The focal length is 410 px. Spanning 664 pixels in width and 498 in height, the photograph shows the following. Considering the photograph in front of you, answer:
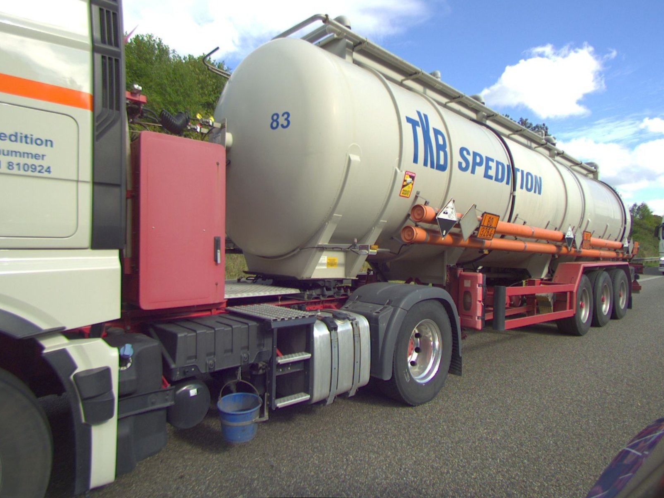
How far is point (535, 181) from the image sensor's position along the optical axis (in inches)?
247

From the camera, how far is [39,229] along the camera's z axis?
181 centimetres

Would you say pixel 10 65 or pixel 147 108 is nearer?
pixel 10 65

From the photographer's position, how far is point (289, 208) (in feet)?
12.0

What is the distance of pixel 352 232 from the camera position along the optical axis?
4091mm

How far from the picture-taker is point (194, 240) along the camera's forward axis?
2.67 metres

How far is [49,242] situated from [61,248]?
0.06m

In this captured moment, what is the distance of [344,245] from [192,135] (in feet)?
5.16

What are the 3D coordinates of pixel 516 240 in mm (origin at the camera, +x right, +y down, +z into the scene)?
(2475, -118, 5706)

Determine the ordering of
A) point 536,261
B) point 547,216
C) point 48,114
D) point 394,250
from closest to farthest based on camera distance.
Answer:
point 48,114
point 394,250
point 547,216
point 536,261

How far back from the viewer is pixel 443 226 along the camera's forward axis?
169 inches

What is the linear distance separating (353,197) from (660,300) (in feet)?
41.0

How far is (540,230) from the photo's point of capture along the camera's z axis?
6.00m

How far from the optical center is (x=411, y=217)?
4442 millimetres

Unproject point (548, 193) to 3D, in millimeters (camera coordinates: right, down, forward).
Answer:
(3337, -828, 6603)

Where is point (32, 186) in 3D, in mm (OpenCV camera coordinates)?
(-1362, -275, 1789)

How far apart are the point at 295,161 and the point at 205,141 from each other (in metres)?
0.96

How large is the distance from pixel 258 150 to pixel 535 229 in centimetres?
410

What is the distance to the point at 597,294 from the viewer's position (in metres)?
8.12

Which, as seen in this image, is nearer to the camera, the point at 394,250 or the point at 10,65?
the point at 10,65

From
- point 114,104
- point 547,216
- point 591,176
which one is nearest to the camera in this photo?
point 114,104

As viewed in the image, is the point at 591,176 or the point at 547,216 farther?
the point at 591,176

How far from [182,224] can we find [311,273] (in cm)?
161
